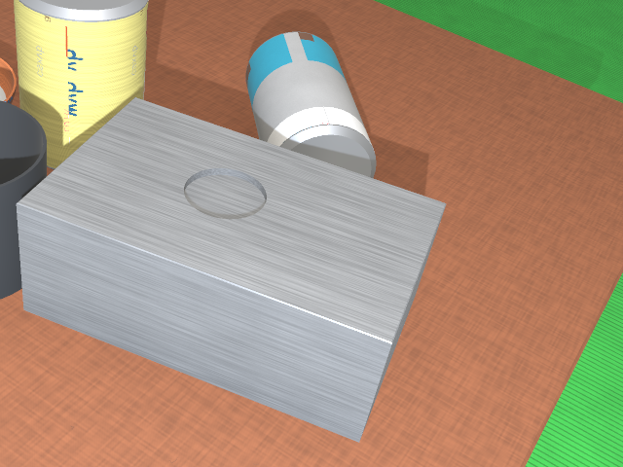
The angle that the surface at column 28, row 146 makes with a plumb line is 2 degrees.
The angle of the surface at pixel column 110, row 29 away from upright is 0 degrees.
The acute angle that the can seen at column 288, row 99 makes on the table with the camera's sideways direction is 80 degrees.
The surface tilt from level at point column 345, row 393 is 90 degrees.
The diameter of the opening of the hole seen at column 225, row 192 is 1.6 in.
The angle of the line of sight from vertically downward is 51 degrees.
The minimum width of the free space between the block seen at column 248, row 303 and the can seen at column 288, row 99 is 1.0 in.
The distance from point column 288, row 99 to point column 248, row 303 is 7.1 in.
